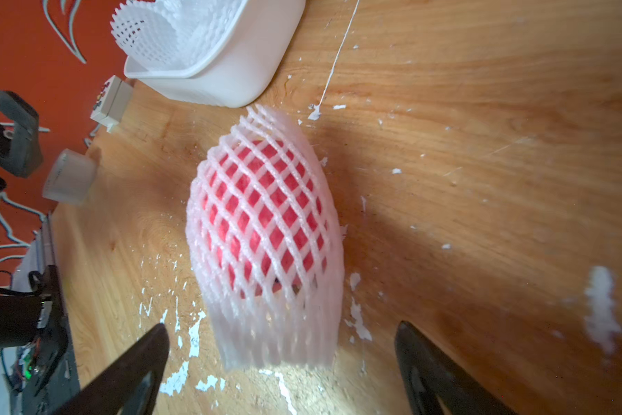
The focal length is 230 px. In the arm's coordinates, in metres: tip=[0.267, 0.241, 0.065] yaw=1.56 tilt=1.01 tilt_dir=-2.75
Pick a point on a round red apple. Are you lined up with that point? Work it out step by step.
Round red apple: pixel (256, 201)
Going straight down, the gripper lands at: (284, 334)
Error right in the image ≈ -0.003 m
Error up in the image ≈ 0.050 m
Image right, in the arm's axes = (cos(yaw), sin(yaw)) = (cos(1.56), sin(1.56)) = (0.011, 1.000)
Image up, in the arm's axes = (-sin(yaw), cos(yaw)) = (-1.000, 0.011)
Move = error right * image right + error up * image up = -0.003 * (0.011, 1.000) + 0.050 * (-1.000, 0.011) = (-0.050, -0.002) m
New position = tip + move = (0.267, 0.241) + (-0.050, -0.002) = (0.217, 0.239) m
Distance to move = sqrt((-0.050)^2 + (-0.002)^2) = 0.050 m
Lined up (within 0.02 m)? 0.050 >= 0.02, so no
